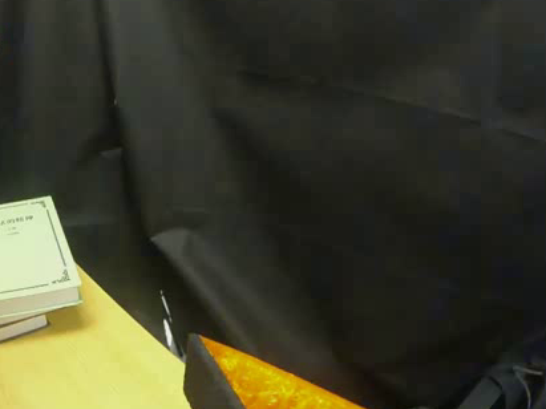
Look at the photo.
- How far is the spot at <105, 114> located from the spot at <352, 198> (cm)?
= 58.9
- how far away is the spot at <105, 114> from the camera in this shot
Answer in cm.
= 90.0
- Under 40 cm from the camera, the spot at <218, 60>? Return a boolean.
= false
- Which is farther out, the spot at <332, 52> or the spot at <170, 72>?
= spot at <170, 72>
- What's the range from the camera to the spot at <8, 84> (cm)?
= 78.3
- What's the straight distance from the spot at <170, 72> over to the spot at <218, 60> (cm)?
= 11.2
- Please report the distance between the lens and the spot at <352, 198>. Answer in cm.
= 80.6
